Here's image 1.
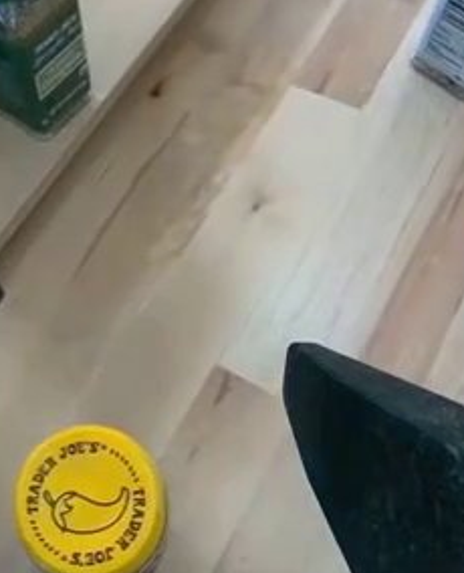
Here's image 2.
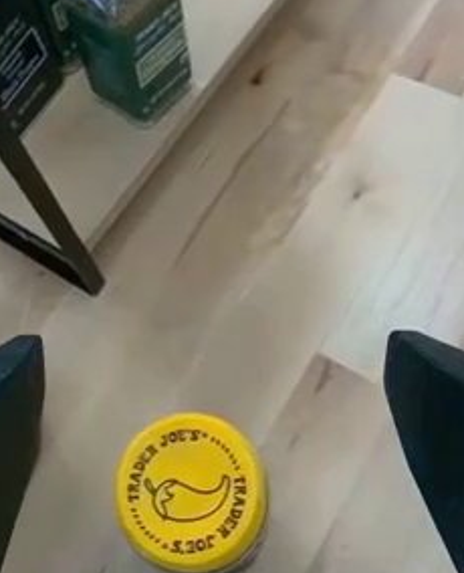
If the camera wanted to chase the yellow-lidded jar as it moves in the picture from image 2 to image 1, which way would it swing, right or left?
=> Left.
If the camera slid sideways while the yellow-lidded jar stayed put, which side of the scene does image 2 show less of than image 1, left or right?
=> Right.
